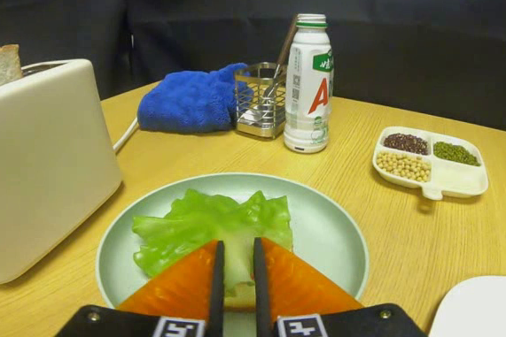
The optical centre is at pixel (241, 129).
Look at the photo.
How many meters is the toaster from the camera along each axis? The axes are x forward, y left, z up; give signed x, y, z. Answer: (0.165, 0.178, -0.037)
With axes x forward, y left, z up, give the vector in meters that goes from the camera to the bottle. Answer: (0.343, -0.082, 0.059)
